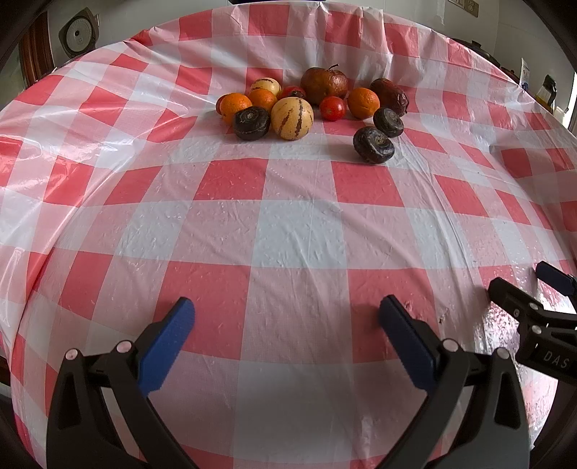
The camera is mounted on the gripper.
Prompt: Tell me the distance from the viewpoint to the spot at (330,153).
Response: 20.3 cm.

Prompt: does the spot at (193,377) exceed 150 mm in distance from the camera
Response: No.

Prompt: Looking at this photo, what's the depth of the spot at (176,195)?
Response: 17.0 cm.

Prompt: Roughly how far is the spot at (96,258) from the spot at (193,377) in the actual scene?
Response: 12.7 cm.

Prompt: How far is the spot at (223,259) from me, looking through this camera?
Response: 13.3 cm.

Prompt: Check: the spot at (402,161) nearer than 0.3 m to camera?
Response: Yes.

